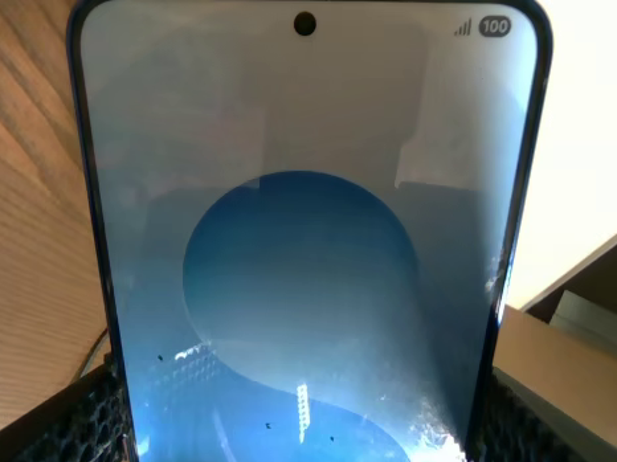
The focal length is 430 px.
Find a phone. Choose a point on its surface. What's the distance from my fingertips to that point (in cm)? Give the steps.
Where the fingertips would meet: at (298, 391), depth ≈ 9.5 cm
Phone: at (309, 130), depth ≈ 7.0 cm
Forward = object depth - fingertip depth = 7.0 - 9.5 = -2.5 cm
Right of the fingertips ≈ 0.2 cm
Down from the fingertips ≈ -5.1 cm
Distance = sqrt(forward^2 + right^2 + down^2) = sqrt((-2.5)^2 + 0.2^2 + (-5.1)^2) = 5.7 cm
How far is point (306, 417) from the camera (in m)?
0.087
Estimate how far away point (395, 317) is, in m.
0.080
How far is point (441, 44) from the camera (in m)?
0.065
